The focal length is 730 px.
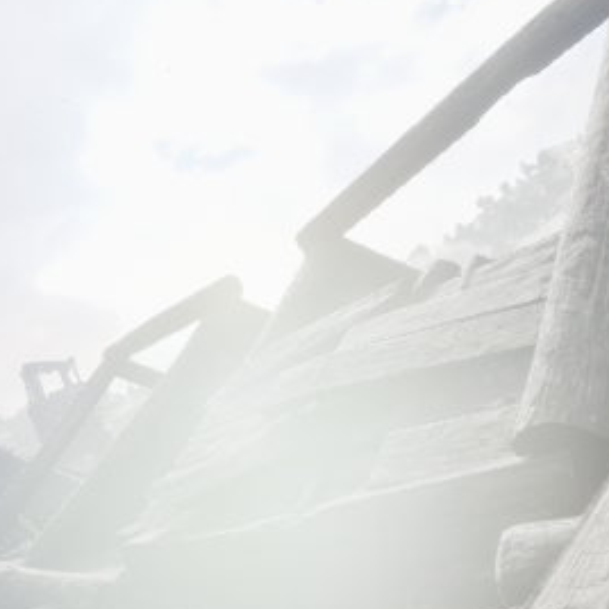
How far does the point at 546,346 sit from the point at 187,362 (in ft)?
25.6

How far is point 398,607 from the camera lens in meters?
3.77

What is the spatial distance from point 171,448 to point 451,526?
7.32 metres

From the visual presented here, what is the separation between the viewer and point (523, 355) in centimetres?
428

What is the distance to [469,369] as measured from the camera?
15.0 feet

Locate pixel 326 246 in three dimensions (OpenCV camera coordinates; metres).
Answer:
(0.24, -0.75, 9.82)

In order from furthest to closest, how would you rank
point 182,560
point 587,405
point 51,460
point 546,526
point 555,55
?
point 51,460
point 555,55
point 182,560
point 587,405
point 546,526

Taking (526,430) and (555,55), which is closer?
(526,430)

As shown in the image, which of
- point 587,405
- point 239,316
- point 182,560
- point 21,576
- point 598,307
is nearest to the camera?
point 587,405

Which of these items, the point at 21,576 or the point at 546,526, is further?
the point at 21,576

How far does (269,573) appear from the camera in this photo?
471 cm

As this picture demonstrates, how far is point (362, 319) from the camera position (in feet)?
20.2

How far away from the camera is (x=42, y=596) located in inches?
291

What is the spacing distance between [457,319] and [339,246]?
17.0 ft

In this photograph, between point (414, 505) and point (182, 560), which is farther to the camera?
point (182, 560)

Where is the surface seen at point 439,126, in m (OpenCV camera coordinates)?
(1.44, -1.93, 8.21)

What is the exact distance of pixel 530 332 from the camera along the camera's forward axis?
4294 mm

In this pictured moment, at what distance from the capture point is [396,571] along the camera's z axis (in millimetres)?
3858

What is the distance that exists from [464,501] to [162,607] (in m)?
3.19

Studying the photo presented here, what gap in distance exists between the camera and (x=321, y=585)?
14.1 ft

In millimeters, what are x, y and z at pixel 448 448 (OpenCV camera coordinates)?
(753, 784, 3944)

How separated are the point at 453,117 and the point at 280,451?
14.6 feet

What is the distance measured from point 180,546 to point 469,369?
2585 mm
